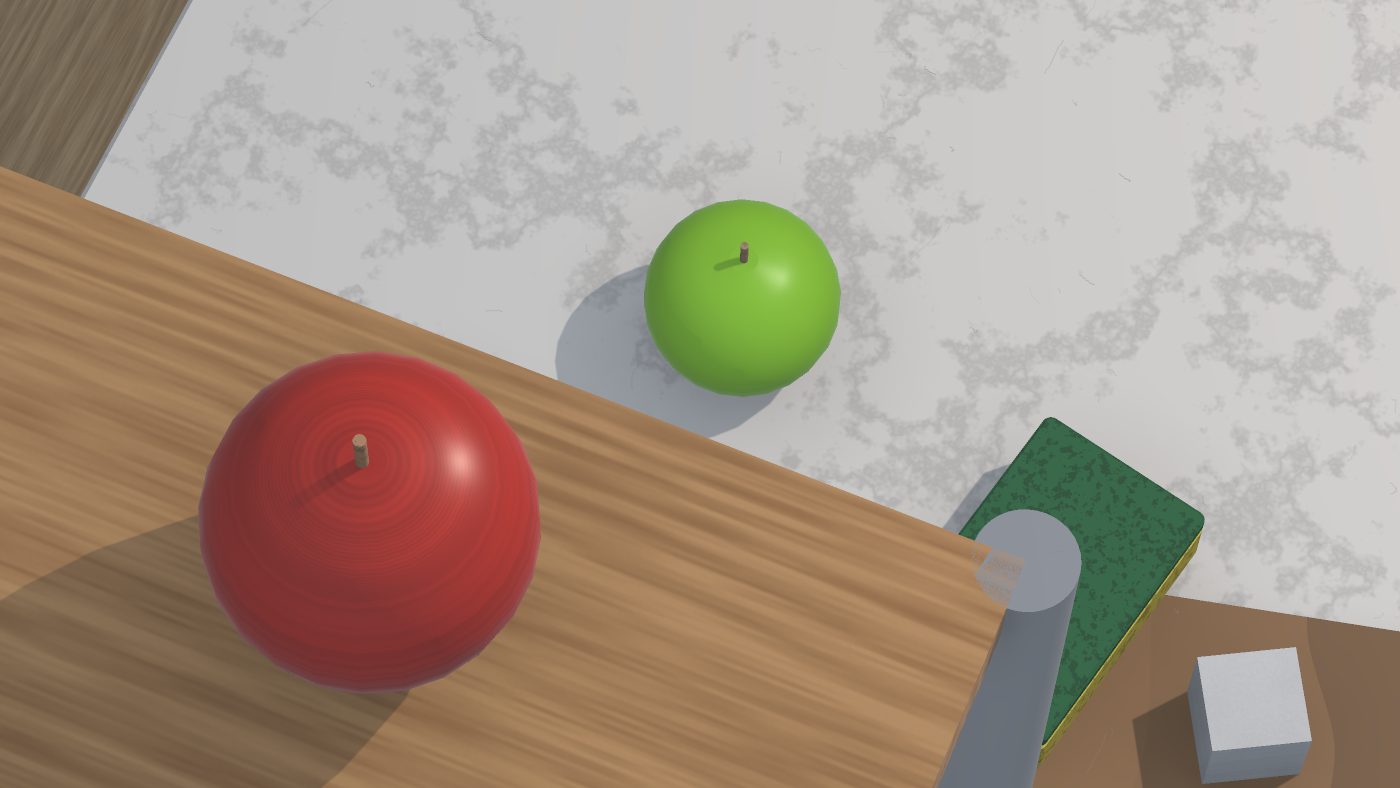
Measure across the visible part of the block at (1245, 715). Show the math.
True size ≈ 3.5 cm
Edge pixels: (1192, 721), (1306, 709)
Size in the image = √((1306 - 1192)² + (721 - 709)²) = 115 px
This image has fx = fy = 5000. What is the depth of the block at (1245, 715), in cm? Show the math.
Depth = focal length × true size / size in the image = 5000 × 3.5 / 115 = 152.2 cm
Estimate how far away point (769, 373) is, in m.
1.54
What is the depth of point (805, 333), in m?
1.54
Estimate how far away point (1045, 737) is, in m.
1.50
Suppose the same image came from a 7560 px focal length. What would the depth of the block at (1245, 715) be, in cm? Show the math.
Depth = focal length × true size / size in the image = 7560 × 3.5 / 115 = 230.1 cm
